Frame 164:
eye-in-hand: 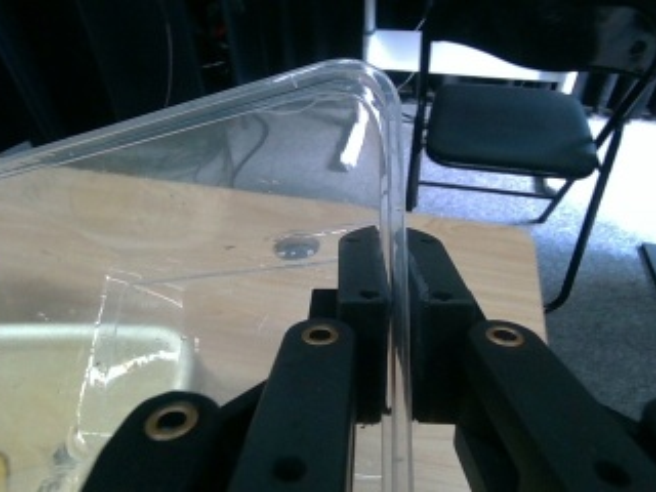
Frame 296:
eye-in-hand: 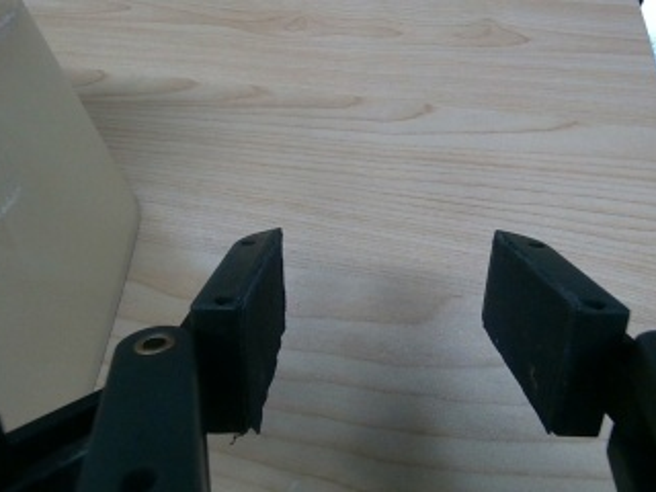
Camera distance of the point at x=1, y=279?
106 mm

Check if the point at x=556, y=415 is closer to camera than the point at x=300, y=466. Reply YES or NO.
YES

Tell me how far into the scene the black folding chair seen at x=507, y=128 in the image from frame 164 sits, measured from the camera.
999 mm

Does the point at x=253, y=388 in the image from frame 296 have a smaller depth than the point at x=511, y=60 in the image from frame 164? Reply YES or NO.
YES

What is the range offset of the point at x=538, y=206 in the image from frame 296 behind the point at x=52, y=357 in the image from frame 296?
48 mm

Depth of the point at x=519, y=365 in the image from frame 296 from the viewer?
83 mm

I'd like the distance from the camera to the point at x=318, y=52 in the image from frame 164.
2170 mm

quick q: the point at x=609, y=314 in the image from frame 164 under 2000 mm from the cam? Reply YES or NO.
YES

